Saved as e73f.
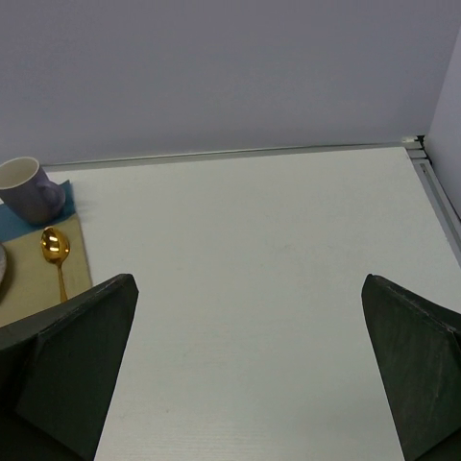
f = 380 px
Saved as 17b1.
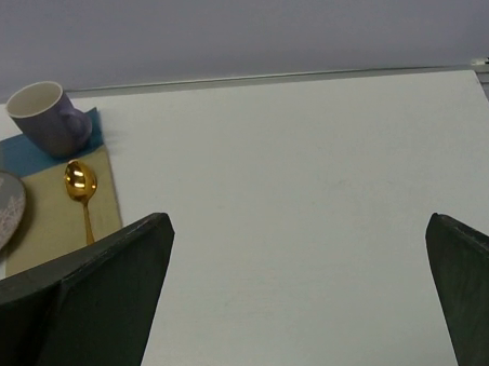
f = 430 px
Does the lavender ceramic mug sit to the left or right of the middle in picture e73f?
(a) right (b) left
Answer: b
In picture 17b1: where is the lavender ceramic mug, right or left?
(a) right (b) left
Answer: b
